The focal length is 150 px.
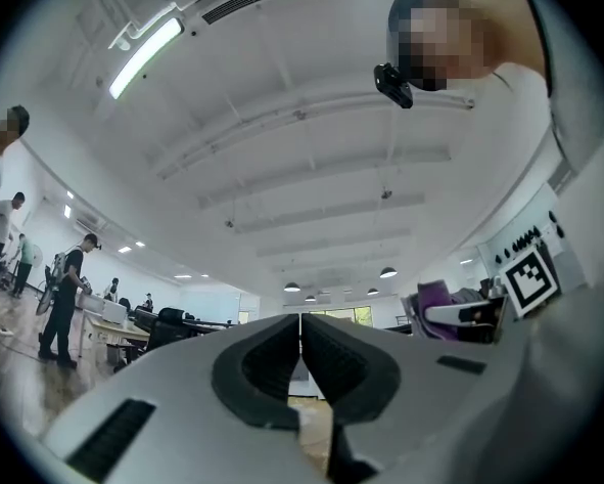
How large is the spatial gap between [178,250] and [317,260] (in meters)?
4.391

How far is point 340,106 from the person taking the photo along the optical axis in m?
1.634

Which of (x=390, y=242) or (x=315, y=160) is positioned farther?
(x=390, y=242)

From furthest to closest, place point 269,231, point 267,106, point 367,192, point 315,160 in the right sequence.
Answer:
1. point 269,231
2. point 367,192
3. point 315,160
4. point 267,106

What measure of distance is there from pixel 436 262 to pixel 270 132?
519.0cm

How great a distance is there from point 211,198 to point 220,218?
704mm

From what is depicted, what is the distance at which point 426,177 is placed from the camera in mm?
2781

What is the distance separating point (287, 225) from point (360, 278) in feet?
14.109

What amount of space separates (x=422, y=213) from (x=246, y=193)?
4.663m

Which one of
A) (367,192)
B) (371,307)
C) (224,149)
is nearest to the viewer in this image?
(224,149)

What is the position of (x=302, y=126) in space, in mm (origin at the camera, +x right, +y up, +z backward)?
(11, 1750, -1986)

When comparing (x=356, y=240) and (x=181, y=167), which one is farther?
(x=356, y=240)

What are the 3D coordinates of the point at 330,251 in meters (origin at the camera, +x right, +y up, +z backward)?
(0.967, -0.314, -5.152)

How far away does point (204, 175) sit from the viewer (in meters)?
2.640

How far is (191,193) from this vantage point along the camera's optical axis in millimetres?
3020

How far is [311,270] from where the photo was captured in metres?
6.044

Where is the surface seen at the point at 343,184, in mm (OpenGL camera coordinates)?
(906, 1226, -3124)

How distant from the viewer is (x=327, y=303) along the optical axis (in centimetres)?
678.8

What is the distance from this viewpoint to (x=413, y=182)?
9.685 ft

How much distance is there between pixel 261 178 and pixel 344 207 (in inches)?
85.29

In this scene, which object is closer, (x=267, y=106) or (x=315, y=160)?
(x=267, y=106)

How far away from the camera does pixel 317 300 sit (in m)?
6.822

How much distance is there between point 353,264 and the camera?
567.8cm
